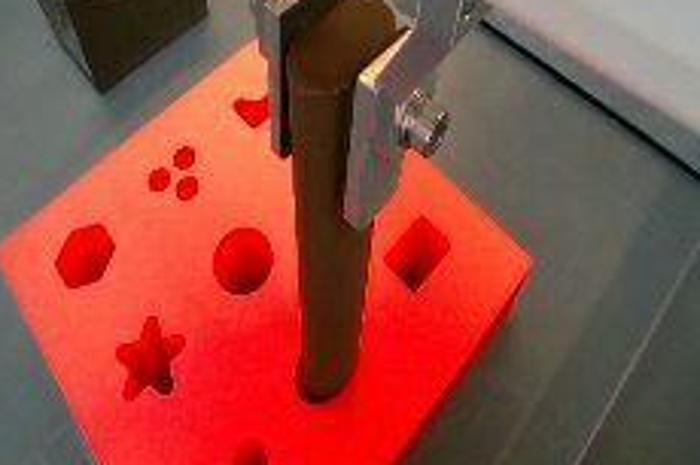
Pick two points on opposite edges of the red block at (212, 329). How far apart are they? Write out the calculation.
True size ≈ 23.6 cm
Opposite edges: (47, 209), (396, 463)
Size in pixels = √((396 − 47)² + (463 − 209)²) = 432 px
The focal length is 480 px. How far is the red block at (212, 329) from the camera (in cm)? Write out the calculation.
Depth = focal length × true size / size in pixels = 480 × 23.6 / 432 = 26.2 cm
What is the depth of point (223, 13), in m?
0.451
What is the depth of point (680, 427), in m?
0.223
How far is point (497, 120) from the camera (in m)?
0.381
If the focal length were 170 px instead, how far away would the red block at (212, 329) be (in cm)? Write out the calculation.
Depth = focal length × true size / size in pixels = 170 × 23.6 / 432 = 9.3 cm
